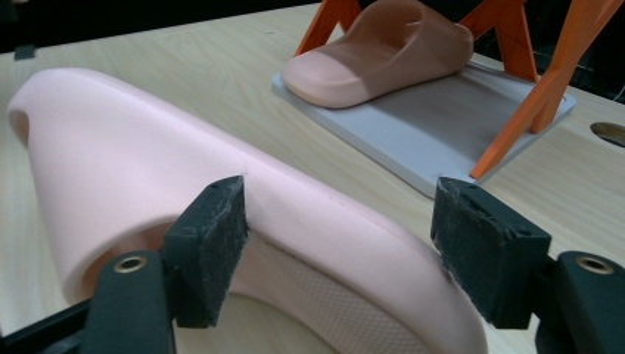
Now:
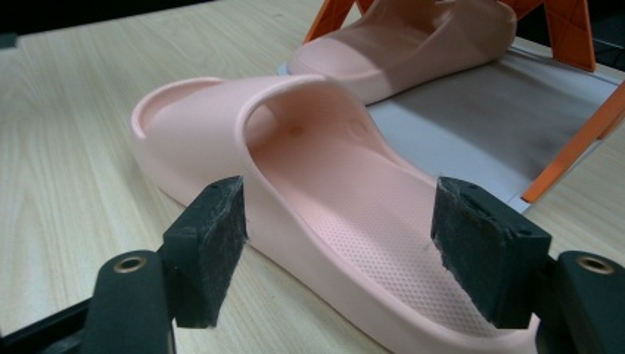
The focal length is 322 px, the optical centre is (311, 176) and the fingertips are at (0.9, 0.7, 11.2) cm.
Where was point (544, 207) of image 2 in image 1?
[489, 184]
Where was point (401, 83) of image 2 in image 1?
[377, 89]
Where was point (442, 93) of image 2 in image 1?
[412, 98]
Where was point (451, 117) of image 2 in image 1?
[418, 117]
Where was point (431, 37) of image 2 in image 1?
[401, 51]
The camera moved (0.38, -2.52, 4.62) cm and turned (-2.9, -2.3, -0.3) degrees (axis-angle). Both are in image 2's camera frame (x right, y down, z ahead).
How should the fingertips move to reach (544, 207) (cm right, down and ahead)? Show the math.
Same point in image 1: (489, 184)
Lens distortion: small
With the camera's turn undone = (489, 184) rotated by (2.9, 2.3, 0.3) degrees = (506, 169)
Shift in x = 506 - 544 = -38 px
Pixels from centre = 506 - 311 = 195 px
Depth = (focal length * move right - pixels from centre * move ahead) / shift = (322 * 0.38 - 195 * 4.62) / (-38) = (122.36 - 900.9) / (-38) = -778.54 / (-38) = 20.5 cm
Right of the camera ~ 15.0 cm
Down from the camera ~ 2.0 cm
Offset = (right, down, depth) - fingertips = (15.0, 2.0, 20.5) - (0.9, 0.7, 11.2) = (14.1, 1.3, 9.3) cm
If I closed now, would that point be between the fingertips? no
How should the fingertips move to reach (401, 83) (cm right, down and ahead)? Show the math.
Same point in image 1: (377, 89)
Lens distortion: small
With the camera's turn undone = (377, 89) rotated by (2.9, 2.3, 0.3) degrees = (392, 71)
Shift in y = 71 - 83 = -12 px
Pixels from centre = 71 - 176 = -105 px
Depth = (focal length * move down - pixels from centre * move ahead) / shift = (322 * (-2.52) - (-105) * 4.62) / (-12) = (-811.44 - (-485.1)) / (-12) = -326.34 / (-12) = 27.2 cm
Right of the camera = (x - centre x) * depth / focal length = (401 - 311) * 27.2 / 322 = 7.6 cm
Down from the camera = (y - centre y) * depth / focal length = (83 - 176) * 27.2 / 322 = -7.9 cm
Offset = (right, down, depth) - fingertips = (7.6, -7.9, 27.2) - (0.9, 0.7, 11.2) = (6.7, -8.6, 16.0) cm
If I closed now, would that point be between the fingertips? no
